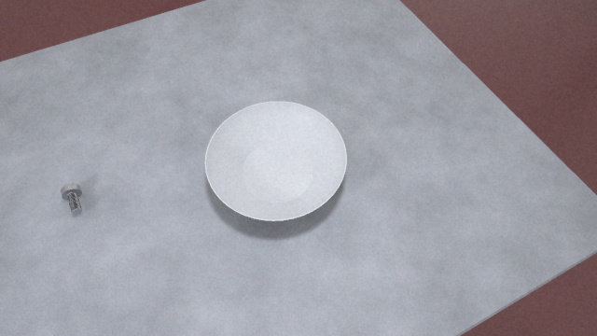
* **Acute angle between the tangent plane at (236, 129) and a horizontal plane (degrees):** 46 deg
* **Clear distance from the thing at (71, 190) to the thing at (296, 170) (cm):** 13.8 cm
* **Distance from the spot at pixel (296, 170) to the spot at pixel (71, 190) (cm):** 23.9 cm
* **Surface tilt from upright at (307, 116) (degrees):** 39 deg
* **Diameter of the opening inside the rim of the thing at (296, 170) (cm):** 14.5 cm
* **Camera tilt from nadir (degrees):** 31 deg
